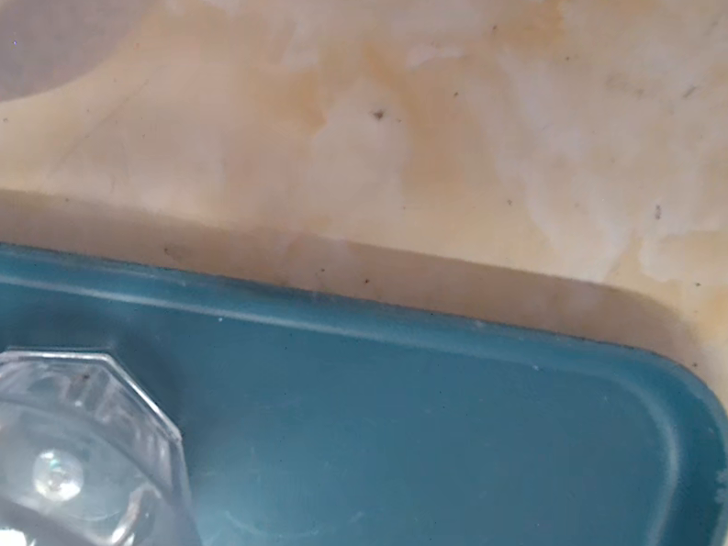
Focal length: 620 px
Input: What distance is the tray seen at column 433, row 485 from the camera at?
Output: 17.3 cm.
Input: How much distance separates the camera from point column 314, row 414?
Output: 16.1 cm.
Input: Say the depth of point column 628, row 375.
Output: 18.0 cm.
